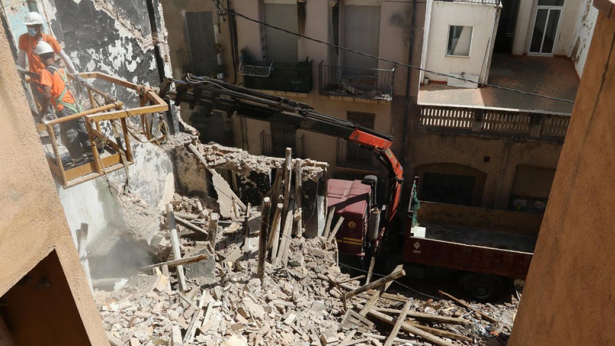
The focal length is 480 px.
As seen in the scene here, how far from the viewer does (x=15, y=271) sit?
3747 mm

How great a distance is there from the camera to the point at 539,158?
18190 mm

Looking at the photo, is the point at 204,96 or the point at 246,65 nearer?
the point at 204,96

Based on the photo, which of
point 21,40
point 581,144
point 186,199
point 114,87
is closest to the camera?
point 581,144

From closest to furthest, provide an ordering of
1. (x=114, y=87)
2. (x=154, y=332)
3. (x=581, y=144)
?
(x=581, y=144), (x=154, y=332), (x=114, y=87)

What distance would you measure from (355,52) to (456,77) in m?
5.35

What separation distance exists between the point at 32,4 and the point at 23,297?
604cm

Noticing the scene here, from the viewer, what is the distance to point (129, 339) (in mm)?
8858

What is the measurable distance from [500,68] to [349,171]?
30.1 ft

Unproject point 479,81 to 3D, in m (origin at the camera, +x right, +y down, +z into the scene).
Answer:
(7.58, -4.02, 21.00)

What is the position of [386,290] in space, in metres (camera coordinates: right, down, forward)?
(2.41, 3.61, 14.58)

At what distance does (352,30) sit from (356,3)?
3.31 feet

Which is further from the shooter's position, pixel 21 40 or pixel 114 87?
pixel 114 87

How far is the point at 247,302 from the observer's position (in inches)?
417

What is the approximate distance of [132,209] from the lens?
1152 cm

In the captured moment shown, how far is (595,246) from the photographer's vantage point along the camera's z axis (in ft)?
13.6

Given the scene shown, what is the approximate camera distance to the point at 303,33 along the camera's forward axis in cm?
1883

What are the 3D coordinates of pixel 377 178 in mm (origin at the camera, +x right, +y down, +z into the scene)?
(2785, 237, 19040)

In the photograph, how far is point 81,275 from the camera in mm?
4494

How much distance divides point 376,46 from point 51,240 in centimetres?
1636

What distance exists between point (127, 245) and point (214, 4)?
11749 millimetres

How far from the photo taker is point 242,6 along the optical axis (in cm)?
1900
